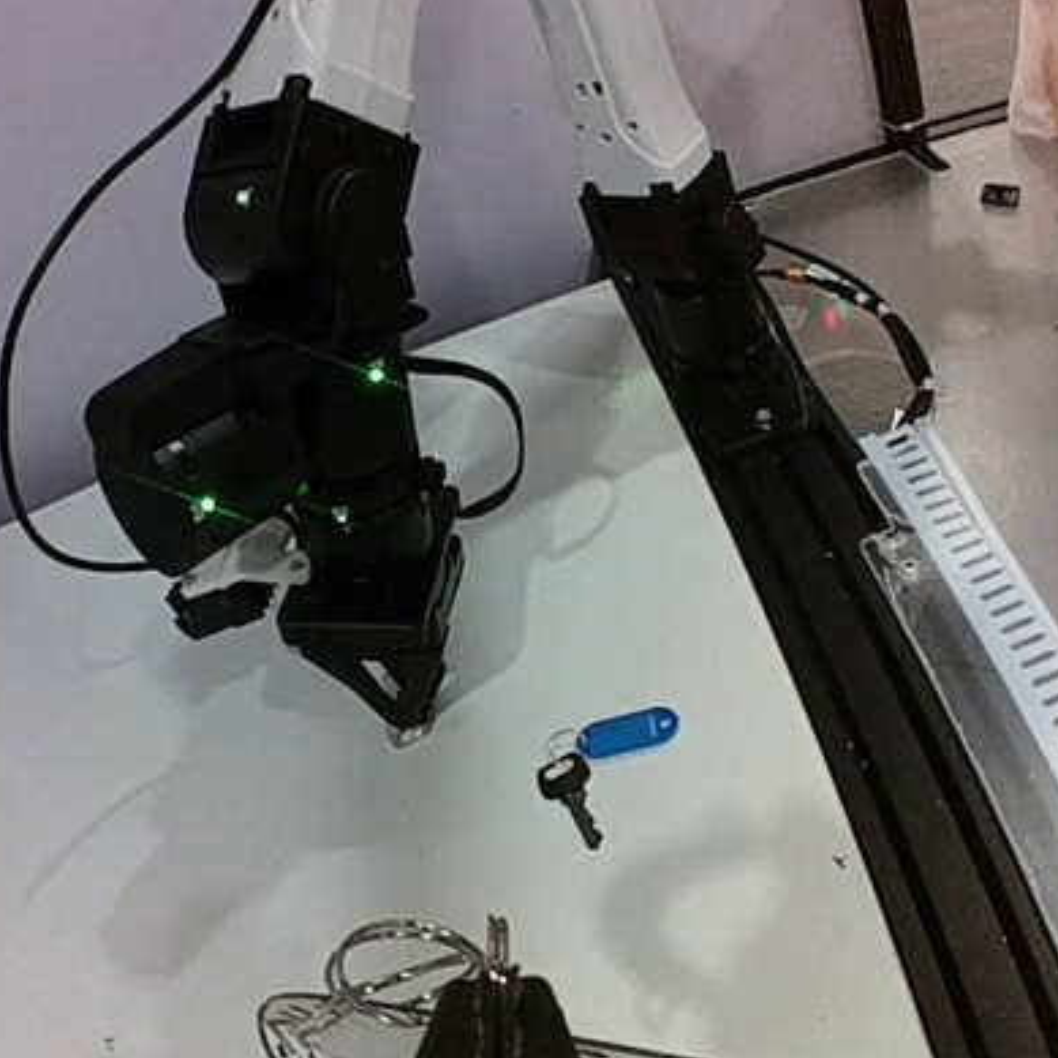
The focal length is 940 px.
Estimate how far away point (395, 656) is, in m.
0.387
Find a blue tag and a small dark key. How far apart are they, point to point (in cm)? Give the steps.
Blue tag: at (637, 732), depth ≈ 42.3 cm
Small dark key: at (567, 776), depth ≈ 42.2 cm
Gap in the image plane ≈ 3.9 cm
Depth gap = 42.3 - 42.2 = 0.1 cm
Total distance = sqrt(gap in the image plane^2 + depth gap^2) = sqrt(3.9^2 + 0.1^2) = 3.9 cm
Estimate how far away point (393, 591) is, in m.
0.390
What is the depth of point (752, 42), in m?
0.648
